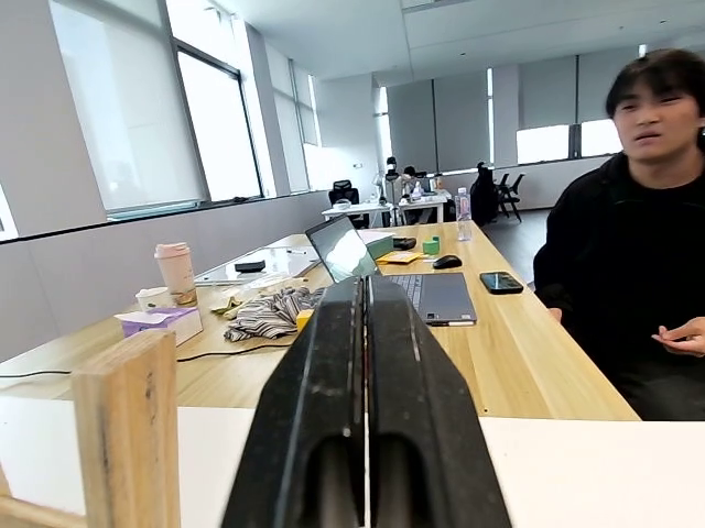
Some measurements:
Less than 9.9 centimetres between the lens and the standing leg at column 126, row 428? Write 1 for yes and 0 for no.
0
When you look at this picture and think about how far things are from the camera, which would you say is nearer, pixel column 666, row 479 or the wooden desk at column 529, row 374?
Pixel column 666, row 479.
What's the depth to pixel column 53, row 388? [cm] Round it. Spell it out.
Sixty-two centimetres.
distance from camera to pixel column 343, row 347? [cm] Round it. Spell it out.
Six centimetres.
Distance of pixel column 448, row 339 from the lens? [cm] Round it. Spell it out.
Sixty-four centimetres.
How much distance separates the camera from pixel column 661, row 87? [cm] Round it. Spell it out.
Sixty-nine centimetres.
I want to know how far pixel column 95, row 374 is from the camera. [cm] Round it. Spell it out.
Thirteen centimetres.
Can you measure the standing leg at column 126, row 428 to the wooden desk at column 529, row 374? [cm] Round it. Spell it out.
Fifty-two centimetres.
